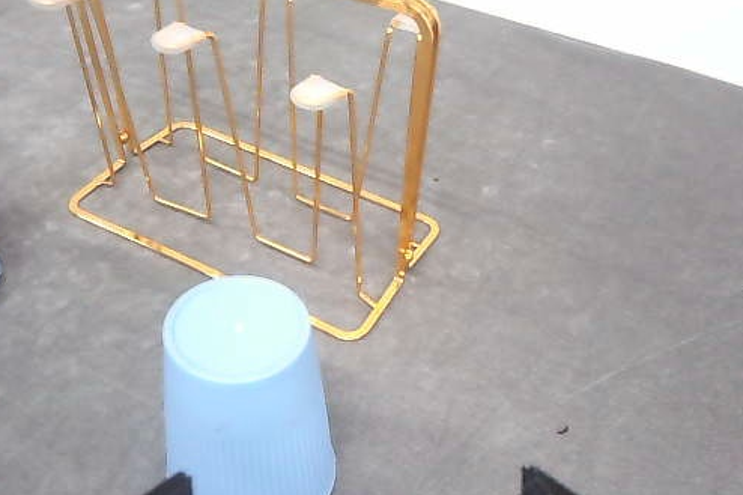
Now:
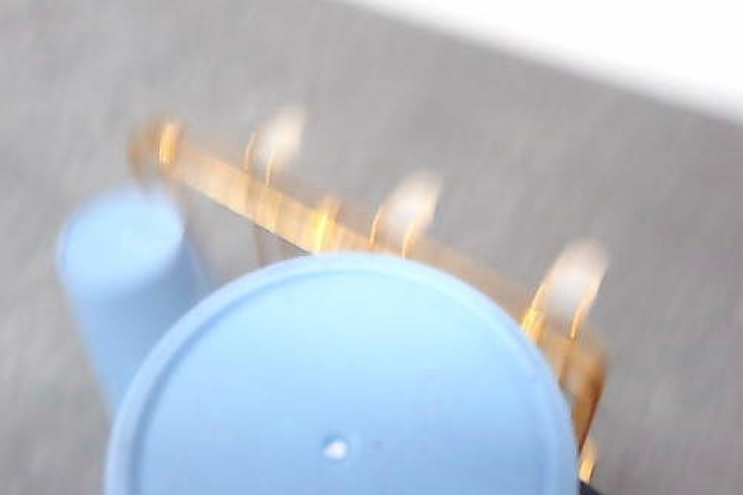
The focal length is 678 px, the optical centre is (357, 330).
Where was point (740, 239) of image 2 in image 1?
[548, 99]
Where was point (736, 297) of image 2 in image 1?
[545, 132]
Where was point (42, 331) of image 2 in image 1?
out of view
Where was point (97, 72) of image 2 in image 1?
out of view
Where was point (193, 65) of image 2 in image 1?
out of view
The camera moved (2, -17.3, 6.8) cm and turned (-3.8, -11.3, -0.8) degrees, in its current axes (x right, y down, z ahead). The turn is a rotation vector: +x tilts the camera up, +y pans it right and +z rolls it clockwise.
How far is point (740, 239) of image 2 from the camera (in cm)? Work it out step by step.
Match in image 1: (548, 99)
Lens distortion: small
Corrected for the turn = (548, 99) rotated by (3.8, 11.3, 0.8) degrees = (715, 30)
Parallax in y = 30 - 239 = -209 px
Pixels from centre = 30 - 330 = -300 px
Depth = (focal length * move down - pixels from centre * move ahead) / parallax = (678 * (-17.3) - (-300) * 6.8) / (-209) = (-11729.4 - (-2040)) / (-209) = -9689.4 / (-209) = 46.4 cm
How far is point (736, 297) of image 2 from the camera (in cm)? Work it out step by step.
Match in image 1: (545, 132)
Lens distortion: small
Corrected for the turn = (545, 132) rotated by (3.8, 11.3, 0.8) degrees = (709, 68)
Parallax in y = 68 - 297 = -229 px
Pixels from centre = 68 - 330 = -262 px
Depth = (focal length * move down - pixels from centre * move ahead) / parallax = (678 * (-17.3) - (-262) * 6.8) / (-229) = (-11729.4 - (-1781.6)) / (-229) = -9947.8 / (-229) = 43.4 cm
